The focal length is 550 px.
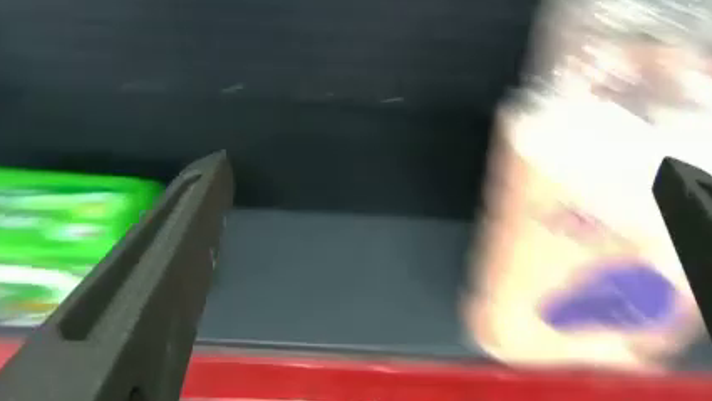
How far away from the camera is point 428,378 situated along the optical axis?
39.0 cm

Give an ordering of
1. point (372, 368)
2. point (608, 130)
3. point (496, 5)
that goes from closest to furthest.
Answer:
point (608, 130) → point (372, 368) → point (496, 5)

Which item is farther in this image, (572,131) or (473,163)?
(473,163)

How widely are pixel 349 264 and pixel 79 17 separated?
0.345 metres

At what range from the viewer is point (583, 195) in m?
0.260

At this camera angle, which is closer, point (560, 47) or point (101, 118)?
point (560, 47)

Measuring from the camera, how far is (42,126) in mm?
552

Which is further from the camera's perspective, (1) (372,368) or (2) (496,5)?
(2) (496,5)

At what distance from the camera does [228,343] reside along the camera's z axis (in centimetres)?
39.8

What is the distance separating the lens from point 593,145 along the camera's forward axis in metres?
0.254

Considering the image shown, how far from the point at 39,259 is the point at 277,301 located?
0.157 meters

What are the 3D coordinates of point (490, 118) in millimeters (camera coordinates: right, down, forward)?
(139, -86, 564)

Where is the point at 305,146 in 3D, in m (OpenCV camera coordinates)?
(-0.048, -0.052, 0.544)

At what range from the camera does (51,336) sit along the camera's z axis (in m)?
0.085

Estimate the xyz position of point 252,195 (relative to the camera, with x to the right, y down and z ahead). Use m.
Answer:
(-0.091, -0.005, 0.503)

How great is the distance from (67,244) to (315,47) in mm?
293

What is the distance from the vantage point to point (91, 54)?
0.556 meters

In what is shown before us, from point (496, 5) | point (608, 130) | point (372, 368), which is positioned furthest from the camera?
point (496, 5)

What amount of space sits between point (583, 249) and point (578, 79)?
91mm

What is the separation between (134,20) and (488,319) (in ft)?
1.379

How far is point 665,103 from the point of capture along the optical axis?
0.259 metres

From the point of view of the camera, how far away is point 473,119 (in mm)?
563

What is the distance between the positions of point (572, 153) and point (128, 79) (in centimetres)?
46.7
